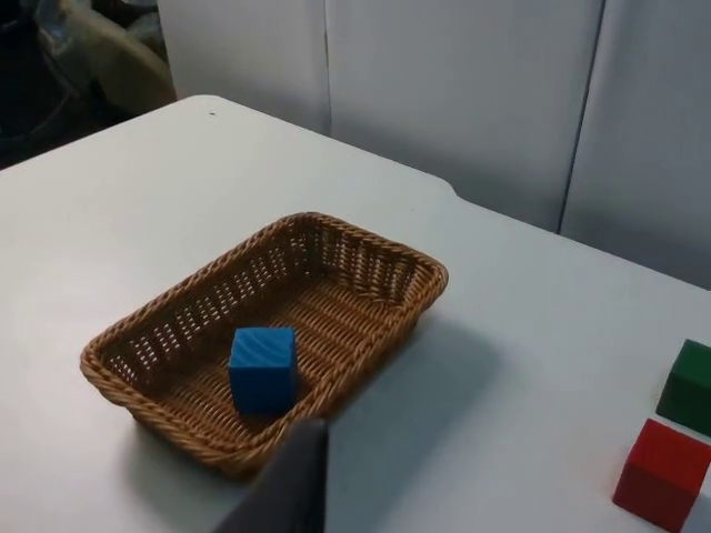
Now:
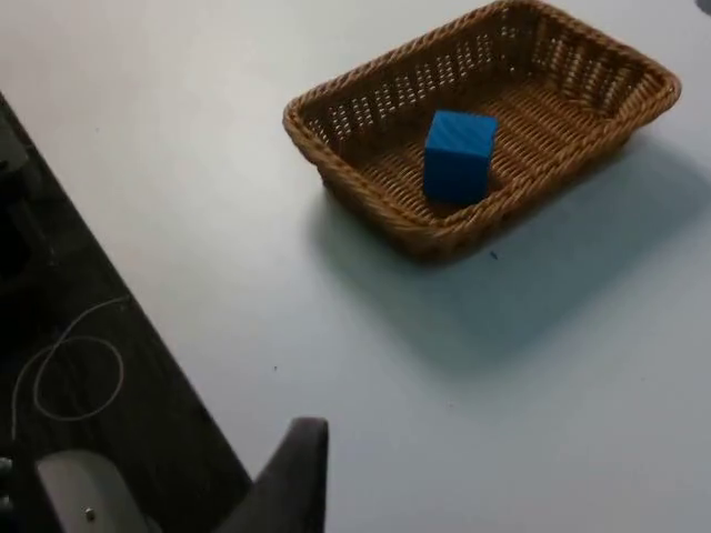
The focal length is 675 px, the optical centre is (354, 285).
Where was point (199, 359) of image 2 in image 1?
out of view
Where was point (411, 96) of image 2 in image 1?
[215, 313]
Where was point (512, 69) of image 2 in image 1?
[307, 273]
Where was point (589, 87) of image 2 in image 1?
[375, 280]
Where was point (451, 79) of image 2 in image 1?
[252, 291]
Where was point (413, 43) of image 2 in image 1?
[209, 267]
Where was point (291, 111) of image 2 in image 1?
[88, 354]
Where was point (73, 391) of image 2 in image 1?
out of view
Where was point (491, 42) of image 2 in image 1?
[283, 253]
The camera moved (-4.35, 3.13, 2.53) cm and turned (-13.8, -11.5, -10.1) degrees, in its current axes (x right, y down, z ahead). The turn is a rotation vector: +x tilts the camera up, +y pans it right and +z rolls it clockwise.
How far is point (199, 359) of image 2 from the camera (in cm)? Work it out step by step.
In image 1: out of view, so can't triangulate
Depth ~ 47.0 cm
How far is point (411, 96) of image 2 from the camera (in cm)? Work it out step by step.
In image 1: (215, 313)
Lens distortion: small
Corrected for the turn = (215, 313) rotated by (13.8, 11.5, 10.1) degrees = (363, 137)
Parallax in x = 363 - 411 = -48 px
Pixels from centre = 363 - 354 = 9 px
Depth = (focal length * move right - pixels from centre * move ahead) / parallax = (675 * (-4.35) - 9 * 2.53) / (-48) = (-2936.25 - 22.77) / (-48) = -2959.02 / (-48) = 61.6 cm
